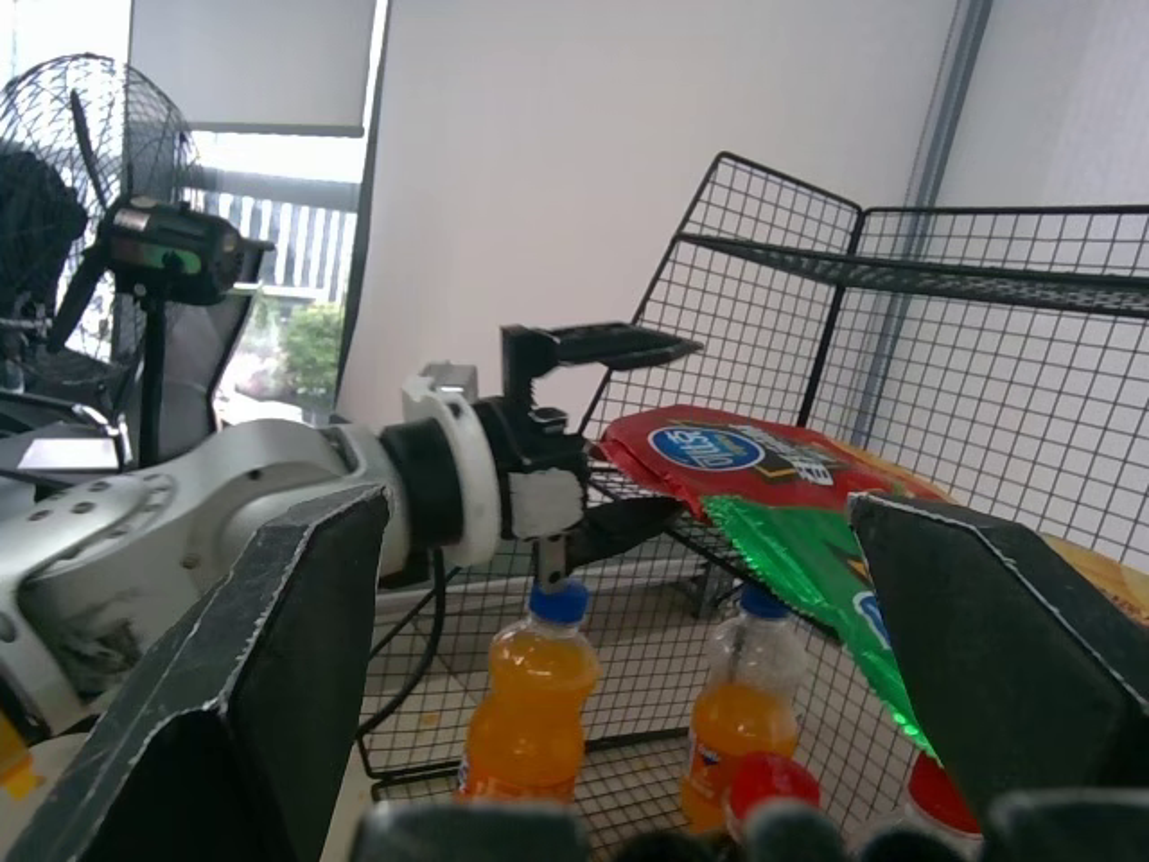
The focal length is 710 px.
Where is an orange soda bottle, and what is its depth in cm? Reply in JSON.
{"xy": [525, 737], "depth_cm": 34.1}
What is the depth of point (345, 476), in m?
0.238
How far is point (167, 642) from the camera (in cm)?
6.4
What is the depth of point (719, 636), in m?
0.423
